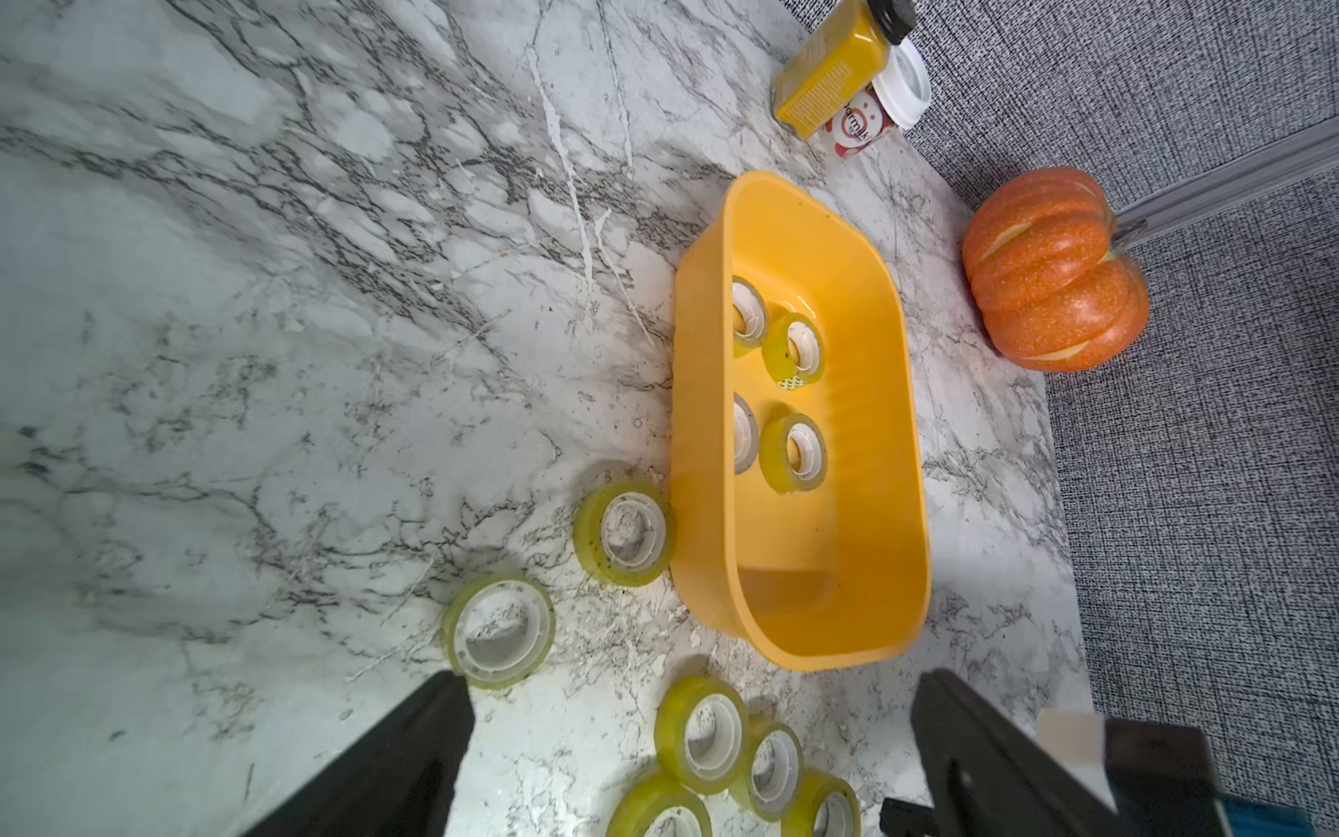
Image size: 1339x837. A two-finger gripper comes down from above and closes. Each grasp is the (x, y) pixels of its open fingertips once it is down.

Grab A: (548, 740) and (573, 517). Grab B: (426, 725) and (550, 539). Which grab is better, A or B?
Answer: B

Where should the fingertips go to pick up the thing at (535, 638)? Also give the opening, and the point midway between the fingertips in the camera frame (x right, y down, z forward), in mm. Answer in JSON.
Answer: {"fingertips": [[453, 711], [532, 550]], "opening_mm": 60, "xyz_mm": [-75, 74, 187]}

